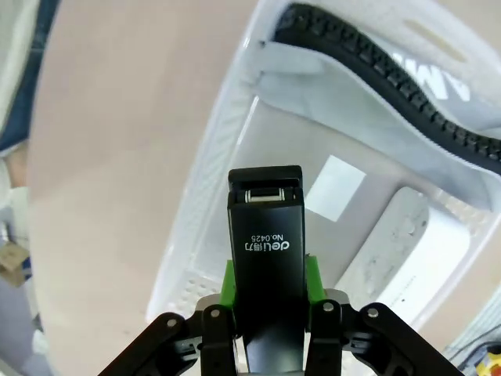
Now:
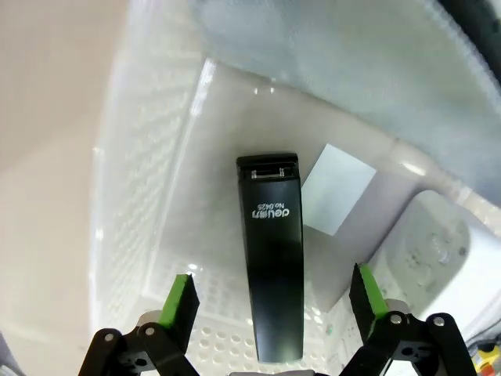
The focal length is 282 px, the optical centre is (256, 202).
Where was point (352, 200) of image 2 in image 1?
[349, 195]
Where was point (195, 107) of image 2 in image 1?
[241, 129]
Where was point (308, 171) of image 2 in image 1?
[317, 174]
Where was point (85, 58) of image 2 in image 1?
[161, 89]
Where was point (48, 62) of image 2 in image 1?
[129, 88]
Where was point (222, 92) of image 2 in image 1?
[260, 119]
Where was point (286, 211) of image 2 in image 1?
moved
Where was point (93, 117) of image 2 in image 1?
[166, 131]
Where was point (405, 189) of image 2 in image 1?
[389, 187]
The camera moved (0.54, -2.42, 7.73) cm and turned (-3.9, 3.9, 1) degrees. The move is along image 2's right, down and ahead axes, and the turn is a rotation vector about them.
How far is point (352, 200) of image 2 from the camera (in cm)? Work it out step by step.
In image 1: (349, 195)
Lens distortion: small
Without the rotation = (349, 195) rotated by (3.9, -3.9, -1) degrees = (328, 175)
Parallax in y = 175 − 200 = -25 px
Pixels from centre = 175 − 202 = -27 px
Depth = (focal length × move down − pixels from centre × move ahead) / parallax = (282 × (-2.42) − (-27) × 7.73) / (-25) = (-682.44 − (-208.71)) / (-25) = -473.73 / (-25) = 18.9 cm
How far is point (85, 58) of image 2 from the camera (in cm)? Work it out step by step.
In image 1: (161, 89)
Lens distortion: too large to triangulate
Depth ≈ 14.0 cm
